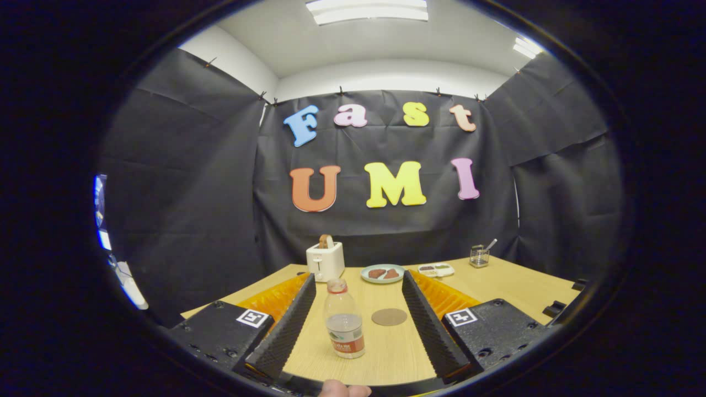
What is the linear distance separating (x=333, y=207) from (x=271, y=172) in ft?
1.580

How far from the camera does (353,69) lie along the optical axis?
160.5 centimetres

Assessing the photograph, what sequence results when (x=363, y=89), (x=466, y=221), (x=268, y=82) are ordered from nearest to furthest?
(x=466, y=221), (x=363, y=89), (x=268, y=82)

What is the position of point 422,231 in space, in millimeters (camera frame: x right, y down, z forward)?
(358, 197, 927)

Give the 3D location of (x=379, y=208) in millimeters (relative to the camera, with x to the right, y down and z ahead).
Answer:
(118, 49, 970)

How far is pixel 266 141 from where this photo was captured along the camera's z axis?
3.402 ft

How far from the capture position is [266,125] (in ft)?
3.481

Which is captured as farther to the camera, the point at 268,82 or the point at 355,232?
the point at 268,82

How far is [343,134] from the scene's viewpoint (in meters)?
1.059

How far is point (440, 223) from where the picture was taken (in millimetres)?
921

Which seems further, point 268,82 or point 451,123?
point 268,82

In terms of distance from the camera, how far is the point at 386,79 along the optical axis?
1.520 metres

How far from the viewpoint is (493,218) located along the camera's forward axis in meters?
0.887

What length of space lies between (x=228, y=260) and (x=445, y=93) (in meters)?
2.059

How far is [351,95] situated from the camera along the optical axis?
111.2cm

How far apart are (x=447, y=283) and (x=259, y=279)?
3.468ft

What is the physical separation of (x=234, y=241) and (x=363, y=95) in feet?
4.669
